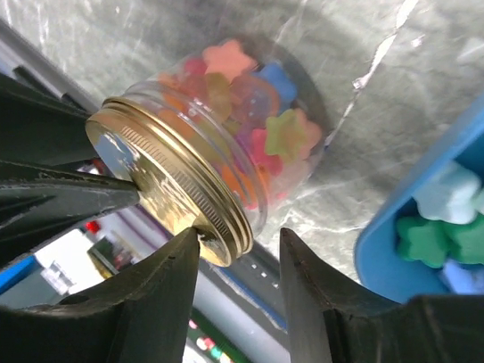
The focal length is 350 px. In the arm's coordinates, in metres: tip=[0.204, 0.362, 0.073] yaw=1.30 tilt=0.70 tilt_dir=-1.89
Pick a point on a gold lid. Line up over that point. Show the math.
Gold lid: pixel (184, 193)
Where the gripper would land: (237, 236)
Error right in the image: about -0.009 m
Error up in the image: about 0.034 m
Image right, in the arm's axes = (cos(yaw), sin(yaw)) = (cos(1.30), sin(1.30)) = (0.267, 0.964)
Image up, in the arm's axes = (-sin(yaw), cos(yaw)) = (-0.964, 0.267)
Move = error right * image right + error up * image up = -0.009 * (0.267, 0.964) + 0.034 * (-0.964, 0.267) = (-0.035, 0.000) m
Target = tip + move = (0.204, 0.362) + (-0.035, 0.000) = (0.169, 0.362) m
Distance to move = sqrt((-0.035)^2 + 0.000^2) = 0.035 m
Lined up before moving (within 0.02 m)? 0.035 >= 0.02, so no
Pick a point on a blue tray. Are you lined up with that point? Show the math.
Blue tray: pixel (473, 132)
Where the gripper would land: (237, 236)
Error right in the image: about 0.058 m
Error up in the image: about 0.077 m
Image right, in the arm's axes = (cos(yaw), sin(yaw)) = (cos(1.30), sin(1.30)) = (0.267, 0.964)
Image up, in the arm's axes = (-sin(yaw), cos(yaw)) = (-0.964, 0.267)
Move = error right * image right + error up * image up = 0.058 * (0.267, 0.964) + 0.077 * (-0.964, 0.267) = (-0.059, 0.076) m
Target = tip + move = (0.204, 0.362) + (-0.059, 0.076) = (0.145, 0.438) m
Distance to move = sqrt((-0.059)^2 + 0.076^2) = 0.096 m
Lined up (within 0.02 m)? 0.096 >= 0.02, so no
